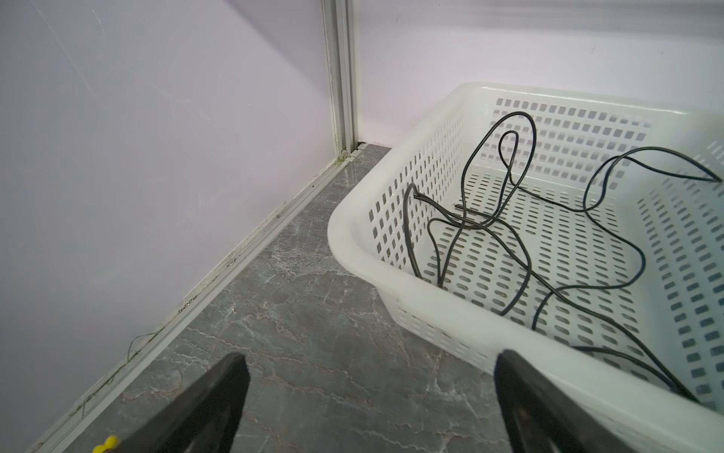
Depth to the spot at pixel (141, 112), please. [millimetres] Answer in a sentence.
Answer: From the lens, the spot at pixel (141, 112) is about 209mm away.
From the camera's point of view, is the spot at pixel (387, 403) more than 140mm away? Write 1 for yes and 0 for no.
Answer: 1
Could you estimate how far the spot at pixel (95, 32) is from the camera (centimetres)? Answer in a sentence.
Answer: The distance from the camera to the spot at pixel (95, 32) is 17.6cm.
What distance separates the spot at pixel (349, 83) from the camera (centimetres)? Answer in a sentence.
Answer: The spot at pixel (349, 83) is at a depth of 43.6cm.
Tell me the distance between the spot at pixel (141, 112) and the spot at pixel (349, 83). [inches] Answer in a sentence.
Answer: Going straight from the spot at pixel (141, 112) to the spot at pixel (349, 83) covers 12.1in.
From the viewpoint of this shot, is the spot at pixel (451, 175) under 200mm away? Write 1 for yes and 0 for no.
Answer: 0
